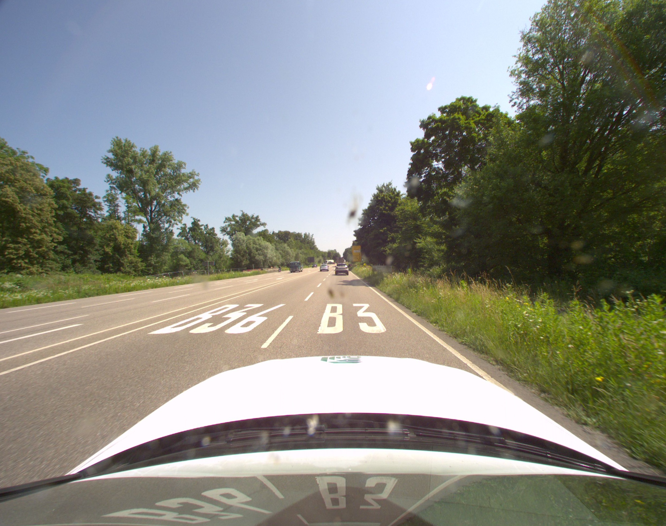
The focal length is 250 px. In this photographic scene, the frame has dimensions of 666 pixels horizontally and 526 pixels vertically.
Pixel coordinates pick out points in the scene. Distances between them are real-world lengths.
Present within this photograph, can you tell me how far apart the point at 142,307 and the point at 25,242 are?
30.4 metres

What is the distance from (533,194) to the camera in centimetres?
1132

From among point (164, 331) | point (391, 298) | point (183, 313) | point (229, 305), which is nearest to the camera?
point (164, 331)

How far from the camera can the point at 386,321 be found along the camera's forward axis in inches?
253

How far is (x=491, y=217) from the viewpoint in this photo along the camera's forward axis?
1340cm

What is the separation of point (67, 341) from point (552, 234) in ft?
67.1

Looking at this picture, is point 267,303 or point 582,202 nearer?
point 267,303

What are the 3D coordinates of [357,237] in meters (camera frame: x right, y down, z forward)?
(4.55, -5.37, 57.55)

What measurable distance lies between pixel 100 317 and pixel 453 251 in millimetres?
23456

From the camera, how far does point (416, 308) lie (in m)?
7.69

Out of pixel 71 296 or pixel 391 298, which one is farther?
pixel 71 296

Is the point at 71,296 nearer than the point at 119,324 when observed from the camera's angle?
No

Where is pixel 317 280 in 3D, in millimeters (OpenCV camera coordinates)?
(-1801, 1656, 22121)

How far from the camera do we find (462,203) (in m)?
14.3

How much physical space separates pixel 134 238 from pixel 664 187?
70.5 meters

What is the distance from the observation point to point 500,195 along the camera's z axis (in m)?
12.1

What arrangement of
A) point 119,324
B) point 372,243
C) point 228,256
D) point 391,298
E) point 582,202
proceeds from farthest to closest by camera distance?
point 228,256
point 372,243
point 582,202
point 391,298
point 119,324

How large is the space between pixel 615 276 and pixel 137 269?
222 feet

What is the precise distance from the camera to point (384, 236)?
5043 centimetres

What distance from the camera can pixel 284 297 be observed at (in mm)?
11347

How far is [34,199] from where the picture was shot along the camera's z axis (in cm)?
2843

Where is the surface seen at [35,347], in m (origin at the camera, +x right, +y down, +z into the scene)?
(-6.08, 1.70, 5.01)

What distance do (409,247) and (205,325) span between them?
33.2m
